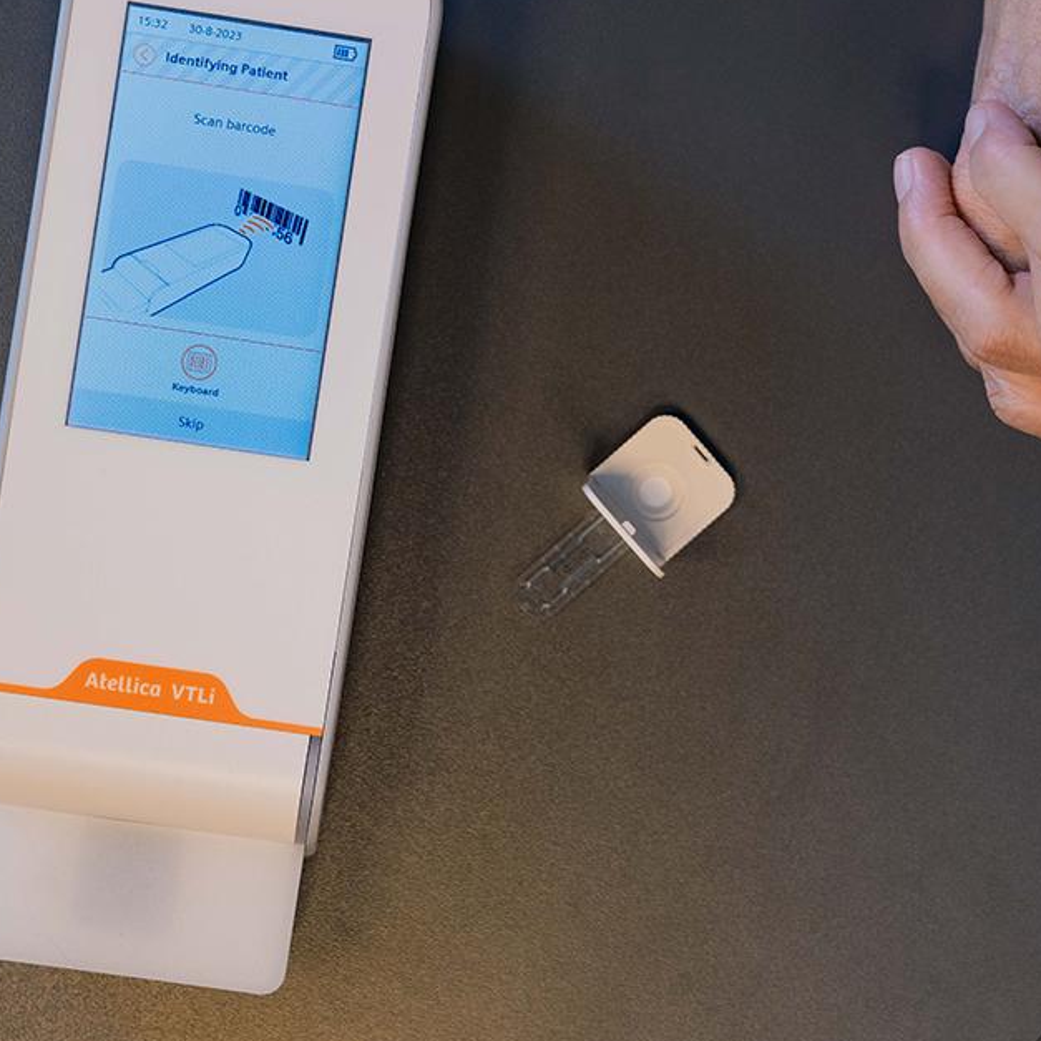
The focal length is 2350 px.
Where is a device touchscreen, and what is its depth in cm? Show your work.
Pixel: (219, 229)
Edges: (186, 440), (248, 20)
Apparent size = sqrt((248 - 186)**2 + (440 - 20)**2) = 425 px
Physical size ~ 10.3 cm
Distance from the camera = focal length * physical size / apparent size = 2350 * 10.3 / 425 = 57.0 cm
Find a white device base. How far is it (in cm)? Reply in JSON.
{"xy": [122, 899], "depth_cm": 57.1}
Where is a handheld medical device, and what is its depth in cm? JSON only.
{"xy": [193, 432], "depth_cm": 57.0}
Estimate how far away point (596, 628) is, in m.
0.591
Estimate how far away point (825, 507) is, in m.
0.598
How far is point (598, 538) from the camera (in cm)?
59.0
